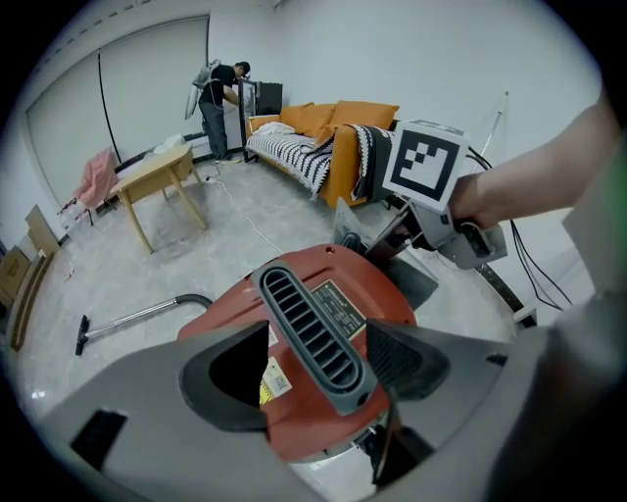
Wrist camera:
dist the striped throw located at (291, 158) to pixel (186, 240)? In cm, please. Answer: 83.8
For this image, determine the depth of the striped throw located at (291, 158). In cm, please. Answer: 84.0
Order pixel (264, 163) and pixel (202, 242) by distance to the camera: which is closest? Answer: pixel (202, 242)
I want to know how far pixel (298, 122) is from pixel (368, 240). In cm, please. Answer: 164.4
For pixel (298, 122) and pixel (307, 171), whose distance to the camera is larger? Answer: pixel (298, 122)
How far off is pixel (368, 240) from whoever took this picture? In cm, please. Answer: 26.2
